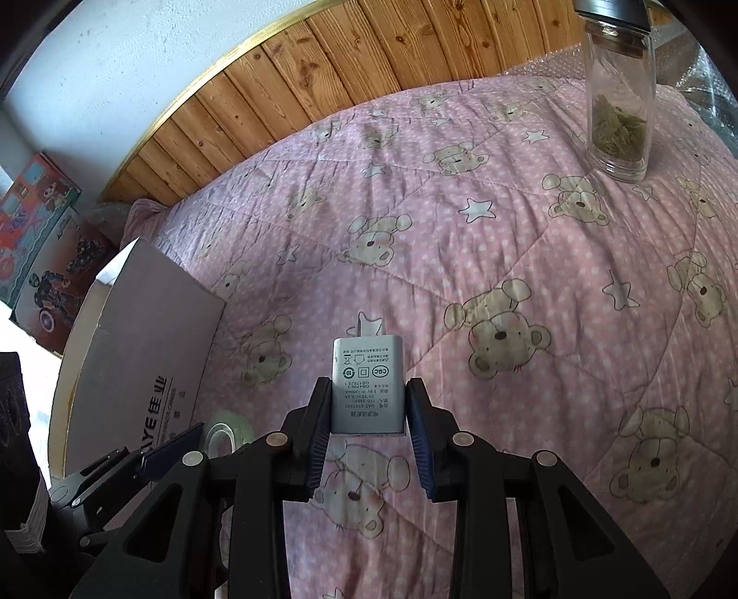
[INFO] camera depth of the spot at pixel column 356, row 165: 300 mm
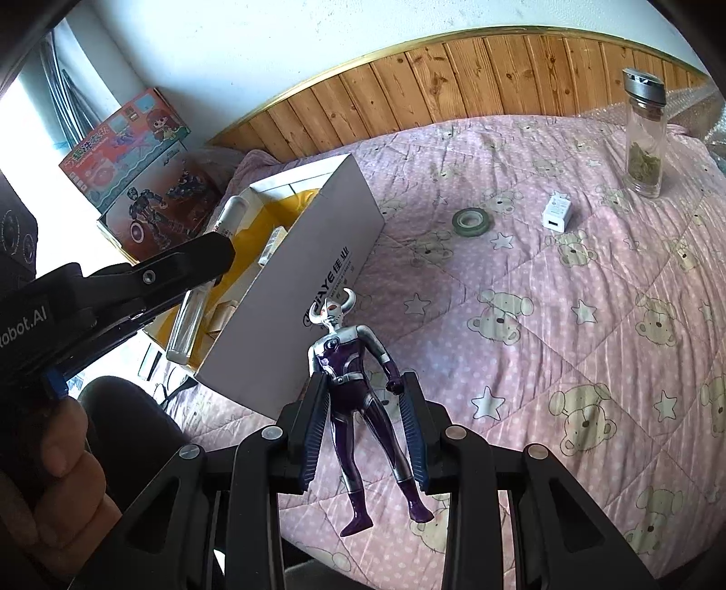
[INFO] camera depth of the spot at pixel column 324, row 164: 335 mm
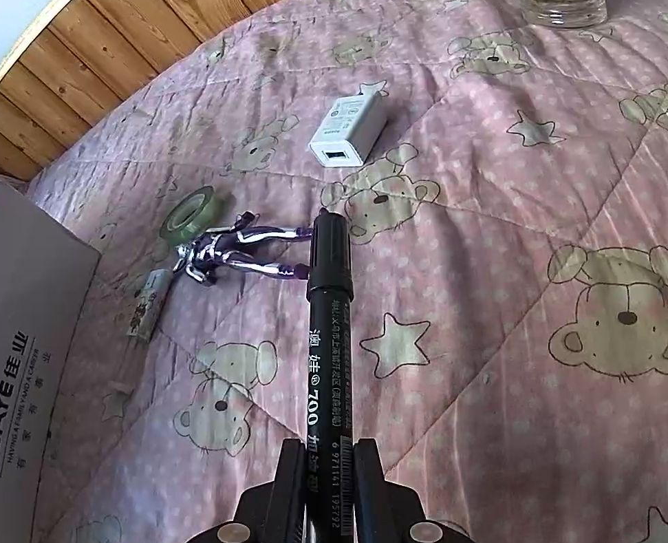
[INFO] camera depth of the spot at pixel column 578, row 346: 128 mm
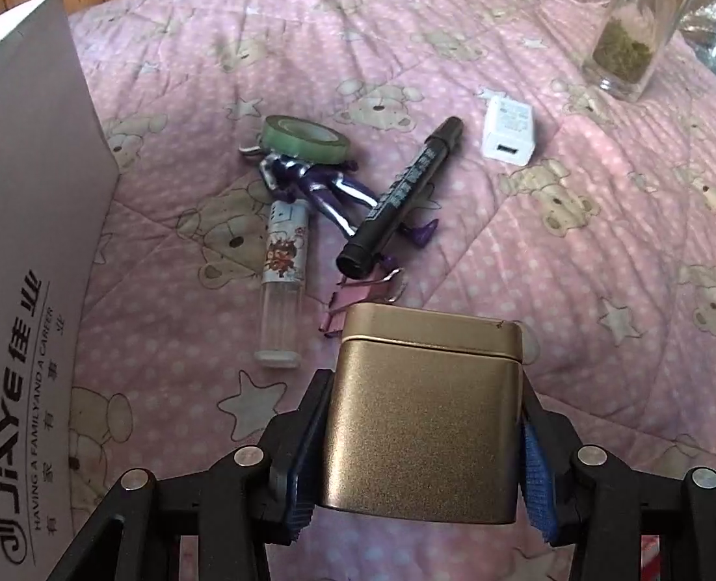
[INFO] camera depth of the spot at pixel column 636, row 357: 160 mm
